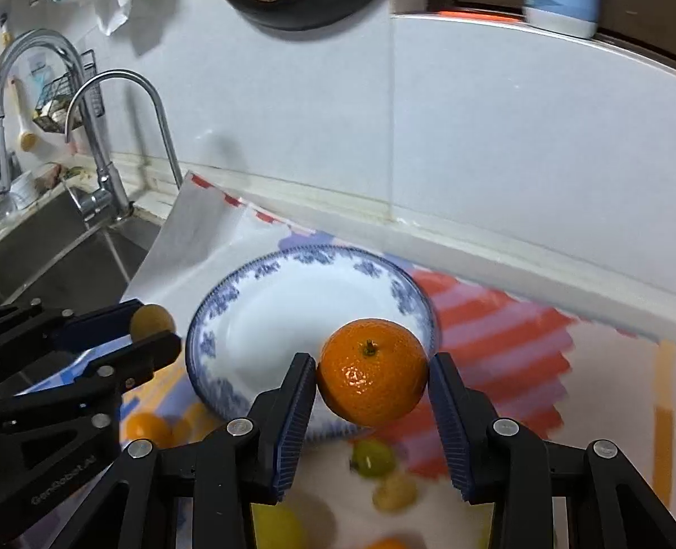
- Check: point 140,221 nearer than 40 cm to camera?
- no
- Along the viewing direction, how far away is point 116,251?
- around 47.6 cm
- Tell me whether point 522,432 is closer to the camera than point 378,482.
- yes
- Estimate how far point 608,20 lies from point 629,352 in the physical scene.
- around 30.4 cm
